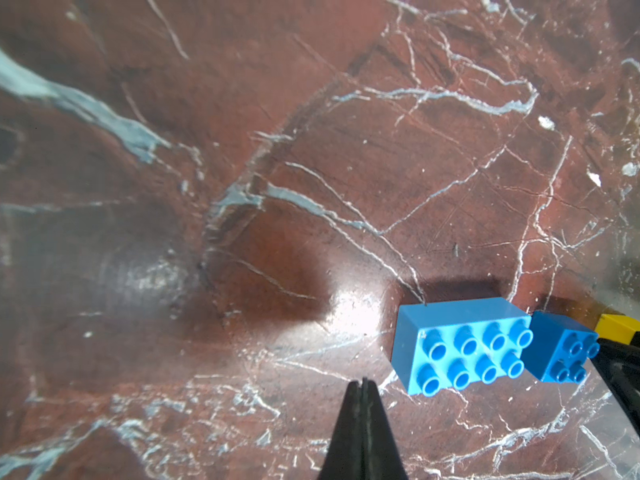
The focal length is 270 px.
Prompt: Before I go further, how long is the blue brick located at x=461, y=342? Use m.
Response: 0.067 metres.

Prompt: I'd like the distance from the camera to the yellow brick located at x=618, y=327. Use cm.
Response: 18.1 centimetres.

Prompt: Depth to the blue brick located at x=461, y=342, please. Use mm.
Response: 115 millimetres.

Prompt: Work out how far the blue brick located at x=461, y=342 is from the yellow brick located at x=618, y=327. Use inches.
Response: 5.8 inches.

